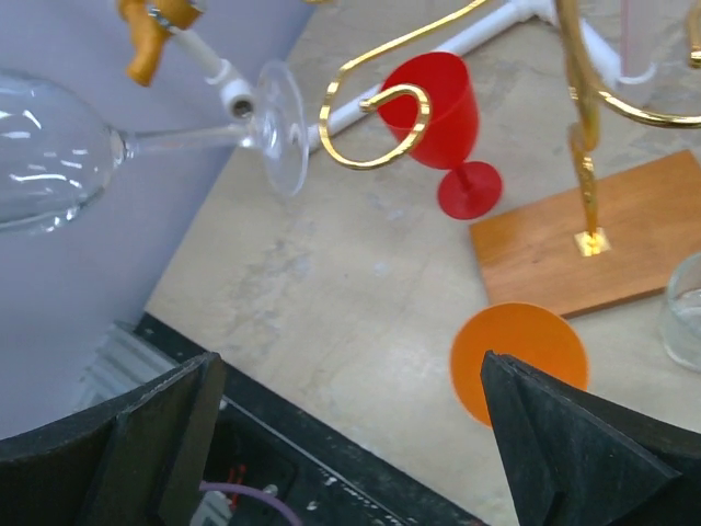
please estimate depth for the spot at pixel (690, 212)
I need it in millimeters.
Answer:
405 mm
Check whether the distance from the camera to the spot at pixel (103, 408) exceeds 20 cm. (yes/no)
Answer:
no
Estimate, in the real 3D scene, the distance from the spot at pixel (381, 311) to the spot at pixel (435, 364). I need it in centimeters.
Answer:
8.7 cm
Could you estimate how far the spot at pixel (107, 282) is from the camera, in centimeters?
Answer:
68.6 cm
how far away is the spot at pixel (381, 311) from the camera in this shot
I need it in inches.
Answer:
20.8 in
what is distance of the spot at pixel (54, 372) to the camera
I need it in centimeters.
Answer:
66.1 cm
